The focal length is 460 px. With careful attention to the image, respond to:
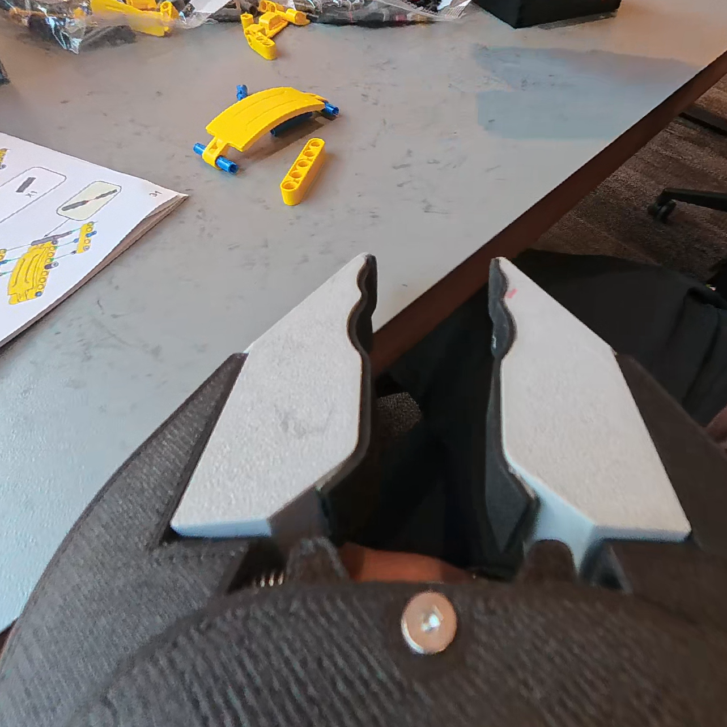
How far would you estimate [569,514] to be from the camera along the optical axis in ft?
0.210

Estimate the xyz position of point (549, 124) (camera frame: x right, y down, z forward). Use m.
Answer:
(0.101, -0.130, 0.221)

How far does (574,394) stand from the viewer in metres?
0.080

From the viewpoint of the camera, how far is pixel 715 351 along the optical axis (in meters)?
0.238

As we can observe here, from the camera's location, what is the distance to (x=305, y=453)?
0.078 meters

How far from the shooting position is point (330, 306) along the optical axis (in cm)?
10.9

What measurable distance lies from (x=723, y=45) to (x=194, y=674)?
0.438 metres

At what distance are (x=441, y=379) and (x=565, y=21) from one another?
28.8cm

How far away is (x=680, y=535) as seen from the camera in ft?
0.196

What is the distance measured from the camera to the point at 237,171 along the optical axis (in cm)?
20.7

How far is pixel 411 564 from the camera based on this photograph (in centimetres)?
12.3

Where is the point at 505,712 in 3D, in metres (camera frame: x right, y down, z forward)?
(0.014, 0.033, 0.047)

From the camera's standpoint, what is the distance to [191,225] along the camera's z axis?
18.9cm

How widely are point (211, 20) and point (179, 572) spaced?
1.133 ft

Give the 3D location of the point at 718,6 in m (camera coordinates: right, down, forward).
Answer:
(0.299, -0.301, 0.307)

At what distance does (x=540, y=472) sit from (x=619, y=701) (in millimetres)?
29
